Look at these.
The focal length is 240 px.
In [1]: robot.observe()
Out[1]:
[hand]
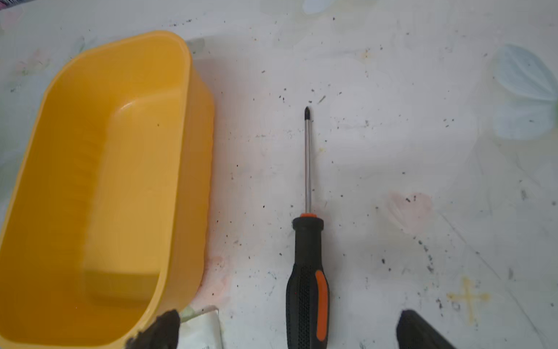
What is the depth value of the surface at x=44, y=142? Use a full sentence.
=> The scene depth at the surface at x=44, y=142 is 238 mm.
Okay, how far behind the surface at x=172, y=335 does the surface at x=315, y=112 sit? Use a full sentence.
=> The surface at x=315, y=112 is more remote from the camera than the surface at x=172, y=335 by 149 mm.
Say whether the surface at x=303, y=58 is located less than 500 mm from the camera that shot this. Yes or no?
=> Yes.
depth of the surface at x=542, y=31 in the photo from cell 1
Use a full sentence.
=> Along the camera's viewing axis, the surface at x=542, y=31 in the photo from cell 1 is 199 mm out.
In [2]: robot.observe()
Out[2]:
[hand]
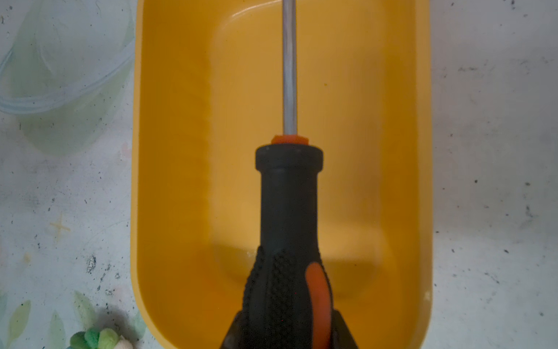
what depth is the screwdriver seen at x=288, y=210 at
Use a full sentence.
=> The screwdriver seen at x=288, y=210 lies at roughly 81 mm from the camera.
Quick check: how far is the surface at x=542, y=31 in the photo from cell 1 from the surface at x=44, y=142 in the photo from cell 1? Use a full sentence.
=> From the surface at x=542, y=31 in the photo from cell 1 to the surface at x=44, y=142 in the photo from cell 1 it is 449 mm.
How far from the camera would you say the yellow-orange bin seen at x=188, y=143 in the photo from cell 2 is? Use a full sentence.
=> Relative to the camera, the yellow-orange bin seen at x=188, y=143 in the photo from cell 2 sits at a depth of 187 mm.
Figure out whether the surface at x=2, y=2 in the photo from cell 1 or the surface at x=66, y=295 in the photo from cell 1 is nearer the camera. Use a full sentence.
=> Depth-wise, of the surface at x=66, y=295 in the photo from cell 1 and the surface at x=2, y=2 in the photo from cell 1, the nearer is the surface at x=66, y=295 in the photo from cell 1.
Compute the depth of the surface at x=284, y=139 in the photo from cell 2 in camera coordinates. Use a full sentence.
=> The distance from the camera to the surface at x=284, y=139 in the photo from cell 2 is 89 mm.
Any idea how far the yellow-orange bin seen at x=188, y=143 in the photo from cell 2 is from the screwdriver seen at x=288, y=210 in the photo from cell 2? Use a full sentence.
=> Between the yellow-orange bin seen at x=188, y=143 in the photo from cell 2 and the screwdriver seen at x=288, y=210 in the photo from cell 2, the distance is 132 mm.
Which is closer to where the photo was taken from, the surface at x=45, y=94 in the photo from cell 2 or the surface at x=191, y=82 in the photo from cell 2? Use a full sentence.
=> Between the surface at x=45, y=94 in the photo from cell 2 and the surface at x=191, y=82 in the photo from cell 2, the one closer to the camera is the surface at x=191, y=82 in the photo from cell 2.
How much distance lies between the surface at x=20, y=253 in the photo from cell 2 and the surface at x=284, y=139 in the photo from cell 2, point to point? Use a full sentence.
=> The estimated distance from the surface at x=284, y=139 in the photo from cell 2 to the surface at x=20, y=253 in the photo from cell 2 is 378 mm.
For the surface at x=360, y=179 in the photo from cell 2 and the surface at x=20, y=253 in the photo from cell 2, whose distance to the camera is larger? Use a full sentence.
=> Between the surface at x=360, y=179 in the photo from cell 2 and the surface at x=20, y=253 in the photo from cell 2, the greater distance from the camera belongs to the surface at x=20, y=253 in the photo from cell 2.
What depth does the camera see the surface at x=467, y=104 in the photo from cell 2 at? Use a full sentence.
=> The estimated depth of the surface at x=467, y=104 in the photo from cell 2 from the camera is 151 mm.
